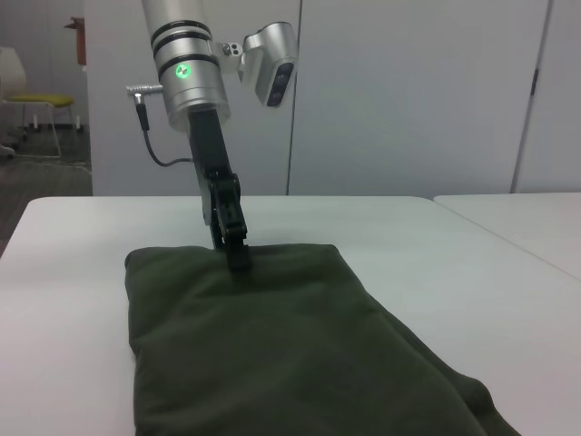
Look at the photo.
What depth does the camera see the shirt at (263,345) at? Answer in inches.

Its depth is about 14.1 in.

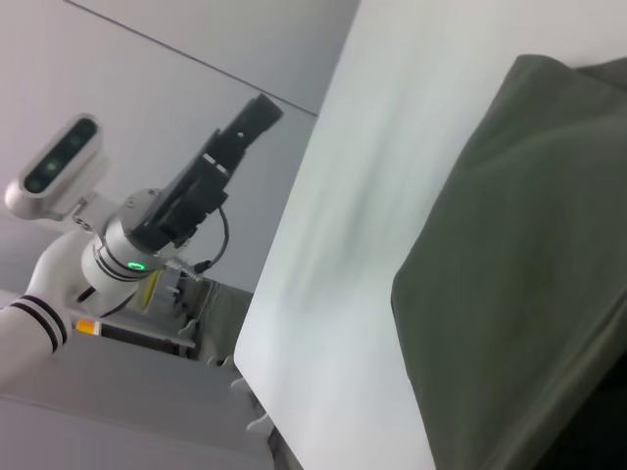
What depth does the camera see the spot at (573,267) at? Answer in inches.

Its depth is about 11.6 in.

